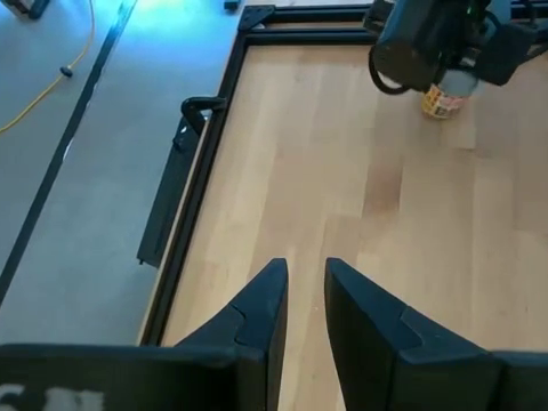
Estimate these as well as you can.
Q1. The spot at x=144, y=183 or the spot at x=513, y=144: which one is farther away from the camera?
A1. spot at x=144, y=183

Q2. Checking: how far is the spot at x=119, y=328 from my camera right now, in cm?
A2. 142.5

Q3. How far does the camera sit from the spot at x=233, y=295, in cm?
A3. 50.6

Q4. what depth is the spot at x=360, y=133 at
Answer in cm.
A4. 56.8

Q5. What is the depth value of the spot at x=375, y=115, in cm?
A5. 57.6

